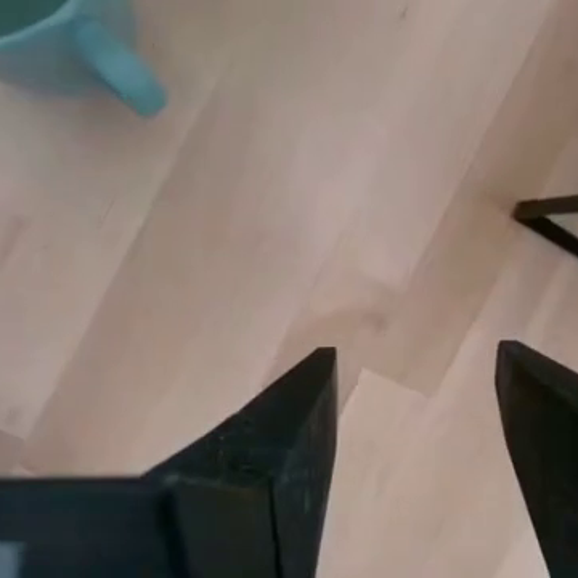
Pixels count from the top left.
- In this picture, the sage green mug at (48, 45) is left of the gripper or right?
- left
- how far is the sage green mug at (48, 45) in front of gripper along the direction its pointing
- approx. 9.3 cm
